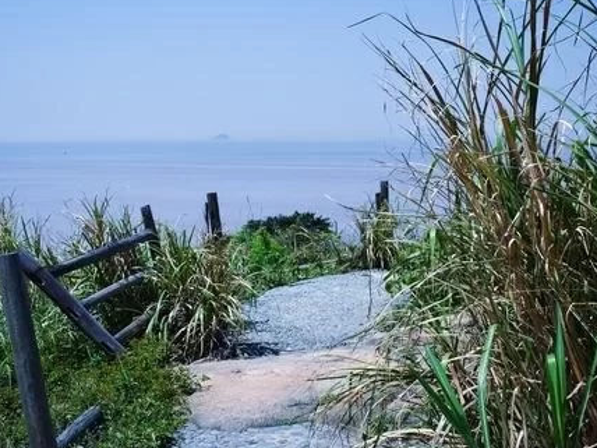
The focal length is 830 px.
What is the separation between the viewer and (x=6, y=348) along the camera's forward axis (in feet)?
19.7

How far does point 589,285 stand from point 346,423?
1.79m

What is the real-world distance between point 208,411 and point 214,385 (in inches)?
16.4

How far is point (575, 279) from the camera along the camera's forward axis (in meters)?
2.58

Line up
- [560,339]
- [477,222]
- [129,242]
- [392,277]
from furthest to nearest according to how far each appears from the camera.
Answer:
[129,242] → [392,277] → [477,222] → [560,339]

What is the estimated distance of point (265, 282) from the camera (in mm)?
9986

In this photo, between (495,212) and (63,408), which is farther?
(63,408)

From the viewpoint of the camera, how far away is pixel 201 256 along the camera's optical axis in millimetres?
6959

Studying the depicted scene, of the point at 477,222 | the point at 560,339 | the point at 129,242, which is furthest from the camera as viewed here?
the point at 129,242

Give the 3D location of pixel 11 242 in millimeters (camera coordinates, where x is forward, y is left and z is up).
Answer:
(8464, 2984, -191)

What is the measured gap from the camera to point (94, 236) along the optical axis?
7393 millimetres

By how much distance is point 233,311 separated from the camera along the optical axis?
682 centimetres

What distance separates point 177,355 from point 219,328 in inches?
17.6

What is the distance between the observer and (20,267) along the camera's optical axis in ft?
12.8

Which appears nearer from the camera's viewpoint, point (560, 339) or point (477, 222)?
point (560, 339)

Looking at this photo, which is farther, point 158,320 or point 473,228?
point 158,320

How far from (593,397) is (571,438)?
5.7 inches

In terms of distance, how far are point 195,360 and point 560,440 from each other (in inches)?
176

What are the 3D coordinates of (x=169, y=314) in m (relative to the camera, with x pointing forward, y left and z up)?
(6.63, 1.04, -0.73)

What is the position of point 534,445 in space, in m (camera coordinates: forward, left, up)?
(2.64, -0.73, -0.68)

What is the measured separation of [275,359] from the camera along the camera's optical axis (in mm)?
5923

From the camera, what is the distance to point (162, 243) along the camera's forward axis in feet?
23.2

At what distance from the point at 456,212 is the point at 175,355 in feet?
13.0
